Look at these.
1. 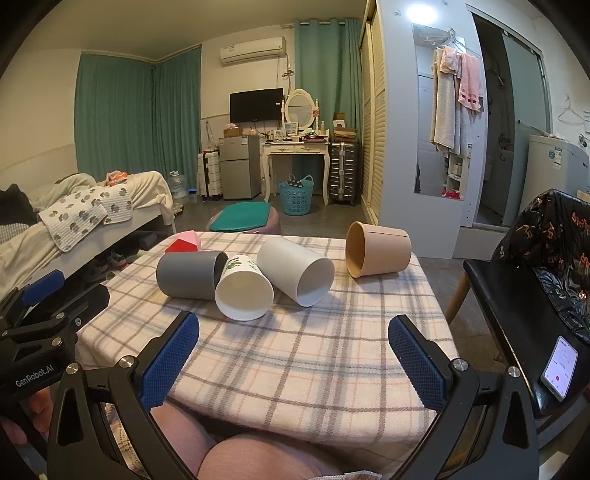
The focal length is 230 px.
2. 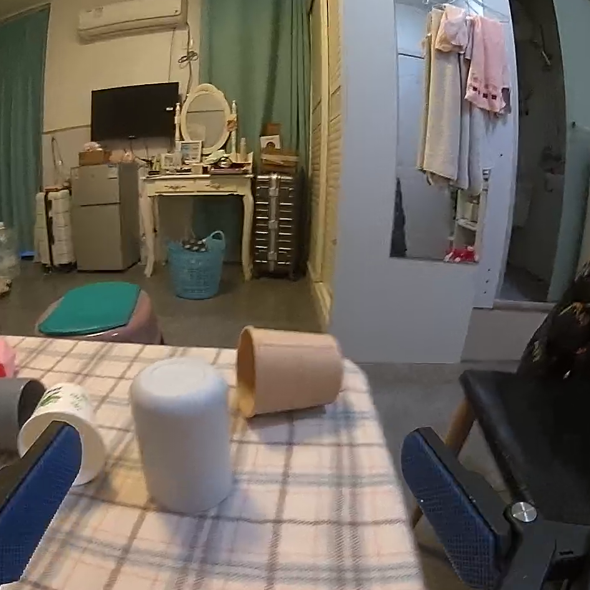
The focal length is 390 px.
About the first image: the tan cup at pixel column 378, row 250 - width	7.5 cm.
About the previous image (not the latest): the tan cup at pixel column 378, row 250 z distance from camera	32.0 cm.
